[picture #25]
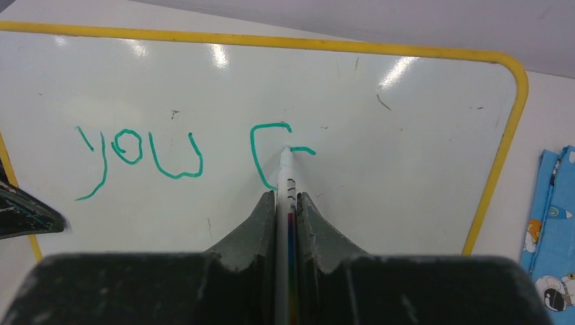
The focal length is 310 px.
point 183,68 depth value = 0.19 metres
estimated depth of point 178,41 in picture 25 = 0.18 metres
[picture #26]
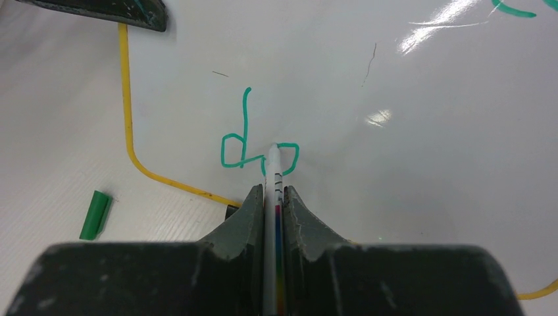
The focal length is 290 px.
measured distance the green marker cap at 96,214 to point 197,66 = 0.16 metres
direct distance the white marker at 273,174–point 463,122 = 0.12 metres
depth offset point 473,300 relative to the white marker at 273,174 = -0.13 metres
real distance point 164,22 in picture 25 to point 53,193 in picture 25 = 0.45 metres
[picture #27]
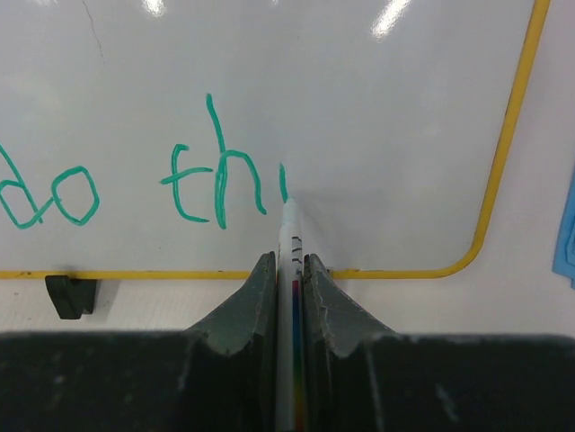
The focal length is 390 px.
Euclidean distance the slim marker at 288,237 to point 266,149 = 0.06 metres
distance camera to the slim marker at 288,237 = 0.16 metres
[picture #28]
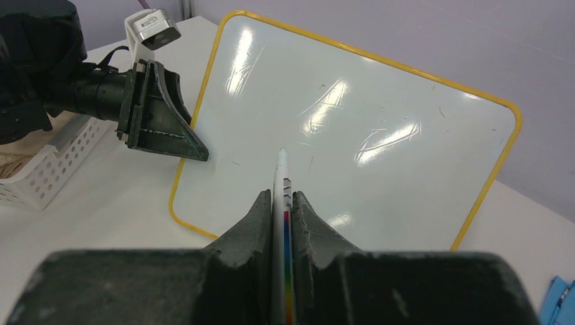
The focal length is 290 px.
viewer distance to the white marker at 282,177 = 0.16 metres
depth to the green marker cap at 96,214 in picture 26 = 0.24 metres
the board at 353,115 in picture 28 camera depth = 0.32 metres
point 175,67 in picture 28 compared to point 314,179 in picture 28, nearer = Point 314,179 in picture 28
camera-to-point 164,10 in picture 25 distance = 0.60 metres
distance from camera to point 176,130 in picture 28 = 0.34 metres
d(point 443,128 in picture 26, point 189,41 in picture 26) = 0.17 metres
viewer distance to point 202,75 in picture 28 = 0.66 metres
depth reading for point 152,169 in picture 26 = 0.25 metres
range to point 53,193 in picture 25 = 0.23 metres
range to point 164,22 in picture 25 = 0.58 metres
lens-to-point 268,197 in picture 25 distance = 0.13 metres
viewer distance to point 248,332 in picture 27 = 0.08 metres
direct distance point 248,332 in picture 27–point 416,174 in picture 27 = 0.15 metres
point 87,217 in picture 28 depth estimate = 0.40 metres
